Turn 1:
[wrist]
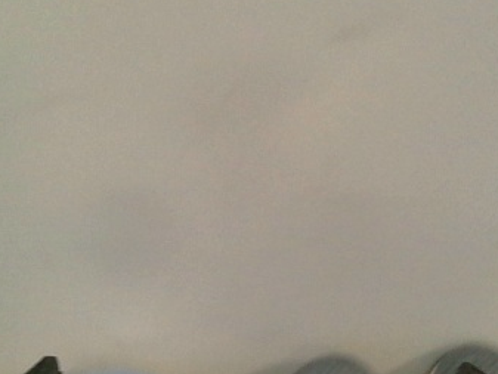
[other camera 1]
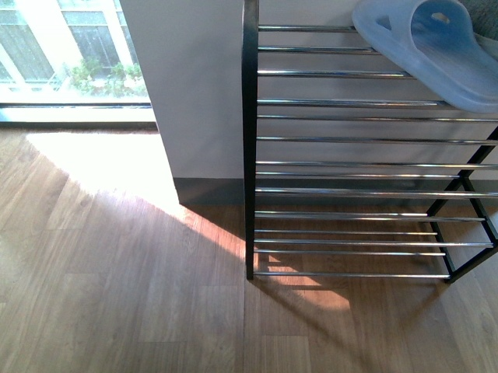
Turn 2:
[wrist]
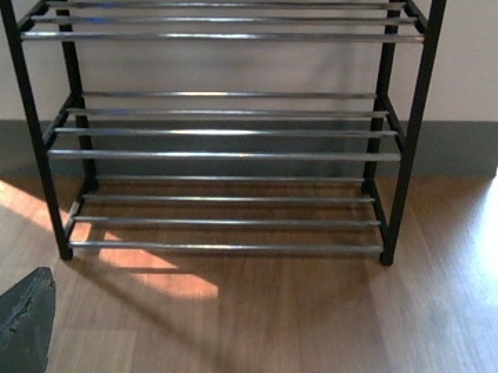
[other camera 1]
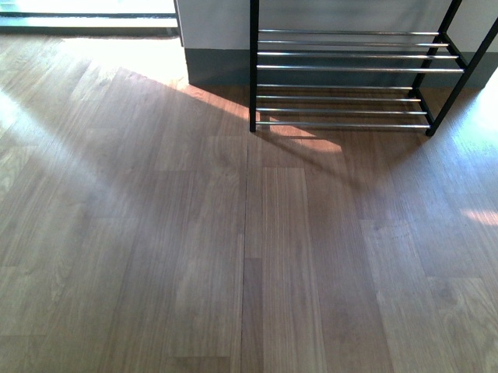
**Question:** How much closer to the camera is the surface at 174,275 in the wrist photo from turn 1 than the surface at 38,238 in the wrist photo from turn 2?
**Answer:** 21.4 inches

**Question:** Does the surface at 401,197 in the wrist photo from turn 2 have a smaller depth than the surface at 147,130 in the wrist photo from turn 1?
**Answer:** No

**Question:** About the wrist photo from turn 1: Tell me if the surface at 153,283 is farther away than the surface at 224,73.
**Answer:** Yes

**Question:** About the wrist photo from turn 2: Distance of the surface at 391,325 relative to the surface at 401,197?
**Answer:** Roughly 6.9 inches

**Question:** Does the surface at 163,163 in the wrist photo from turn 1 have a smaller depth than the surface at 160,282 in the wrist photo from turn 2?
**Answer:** Yes

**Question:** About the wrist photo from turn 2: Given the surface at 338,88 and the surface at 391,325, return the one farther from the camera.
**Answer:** The surface at 338,88

